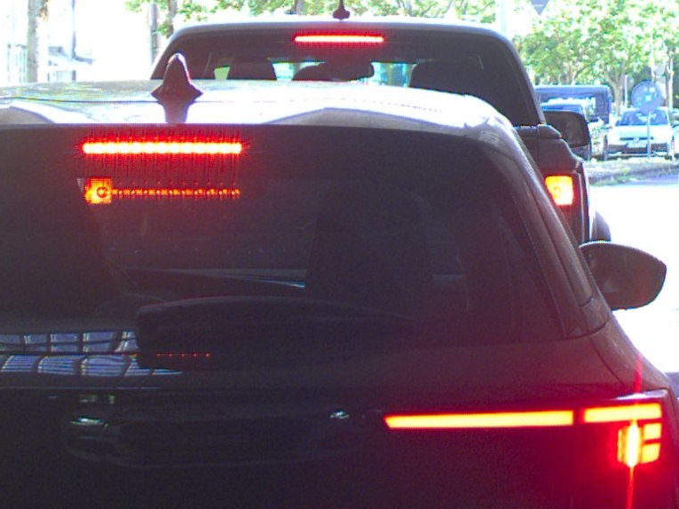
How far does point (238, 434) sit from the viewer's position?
14.3 ft

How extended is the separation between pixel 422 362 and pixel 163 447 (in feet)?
1.52

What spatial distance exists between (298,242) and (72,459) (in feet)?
1.97

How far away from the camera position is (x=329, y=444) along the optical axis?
4287mm

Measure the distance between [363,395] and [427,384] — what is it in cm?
11

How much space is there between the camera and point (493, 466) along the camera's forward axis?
4369 millimetres

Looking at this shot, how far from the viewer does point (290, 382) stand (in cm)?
446

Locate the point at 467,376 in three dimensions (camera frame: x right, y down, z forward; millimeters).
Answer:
(186, 177, 4442)

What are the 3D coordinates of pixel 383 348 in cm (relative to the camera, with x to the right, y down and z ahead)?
(6, 13, 441)

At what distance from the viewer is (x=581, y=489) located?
4428 mm

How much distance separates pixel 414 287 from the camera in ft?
15.3

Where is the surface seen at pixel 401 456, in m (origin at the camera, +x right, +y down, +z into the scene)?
(0.09, 0.28, 4.29)

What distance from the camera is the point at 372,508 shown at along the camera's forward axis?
171 inches

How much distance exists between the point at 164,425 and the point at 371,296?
409mm

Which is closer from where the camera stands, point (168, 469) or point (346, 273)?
point (168, 469)

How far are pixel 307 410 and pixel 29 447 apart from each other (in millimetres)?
401

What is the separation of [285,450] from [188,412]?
0.55 ft

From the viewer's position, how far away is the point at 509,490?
4.56m

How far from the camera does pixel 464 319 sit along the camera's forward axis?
4486mm
